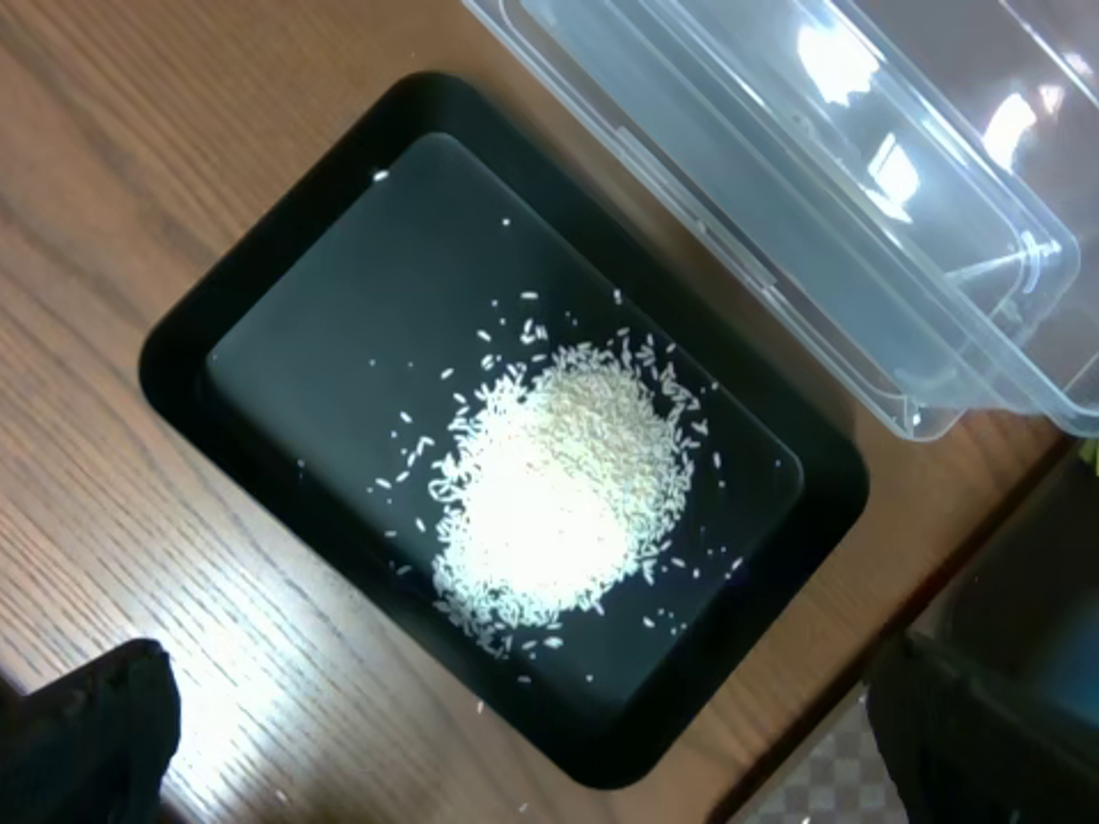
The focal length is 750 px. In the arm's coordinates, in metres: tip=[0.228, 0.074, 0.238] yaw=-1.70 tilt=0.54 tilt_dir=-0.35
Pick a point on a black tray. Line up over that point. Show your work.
Black tray: pixel (433, 225)
Spot straight below the gripper: (444, 522)
Gap right in the image ≈ -0.007 m
Gap up in the image ≈ 0.138 m
Image right, in the arm's axes = (cos(yaw), sin(yaw)) = (cos(-1.70), sin(-1.70)) = (-0.129, -0.992)
Image up, in the arm's axes = (-sin(yaw), cos(yaw)) = (0.992, -0.129)
Move = gap right · image right + gap up · image up = -0.007 · (-0.129, -0.992) + 0.138 · (0.992, -0.129) = (0.138, -0.011) m
New position = tip + move = (0.228, 0.074) + (0.138, -0.011) = (0.366, 0.063) m
Length of the move = √(0.138² + (-0.011)²) = 0.138 m
Already lined up (within 0.02 m)? 0.138 ≥ 0.02, so no
